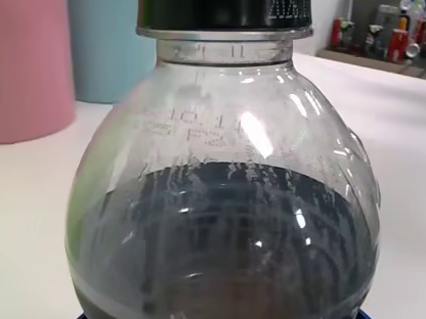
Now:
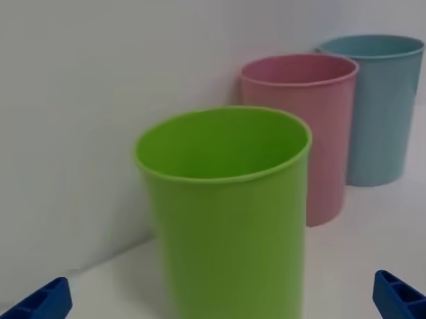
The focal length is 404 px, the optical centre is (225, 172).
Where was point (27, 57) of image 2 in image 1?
out of view
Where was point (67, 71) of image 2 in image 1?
out of view
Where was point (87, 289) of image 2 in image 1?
out of view
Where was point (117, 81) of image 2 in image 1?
out of view
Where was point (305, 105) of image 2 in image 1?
out of view
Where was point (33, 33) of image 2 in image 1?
out of view
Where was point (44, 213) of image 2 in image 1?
out of view
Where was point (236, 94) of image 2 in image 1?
out of view
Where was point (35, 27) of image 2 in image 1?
out of view
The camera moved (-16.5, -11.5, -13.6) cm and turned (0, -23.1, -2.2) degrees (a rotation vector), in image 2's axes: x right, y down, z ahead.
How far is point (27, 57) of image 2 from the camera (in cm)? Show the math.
Match in image 1: out of view, so can't triangulate
Estimated depth ≈ 43.0 cm
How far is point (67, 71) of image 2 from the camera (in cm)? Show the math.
Match in image 1: out of view, so can't triangulate
Estimated depth ≈ 45.8 cm
